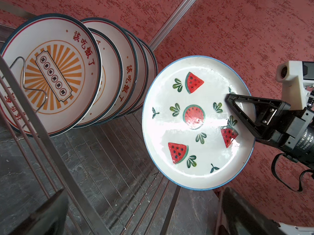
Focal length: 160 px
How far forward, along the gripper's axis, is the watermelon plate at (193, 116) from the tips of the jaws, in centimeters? Approximately 17.4 centimeters.
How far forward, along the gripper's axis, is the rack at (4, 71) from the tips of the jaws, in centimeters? Approximately 11.7 centimeters.
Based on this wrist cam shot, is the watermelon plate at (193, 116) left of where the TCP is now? no
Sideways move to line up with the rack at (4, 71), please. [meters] Just about 0.158 meters to the left.
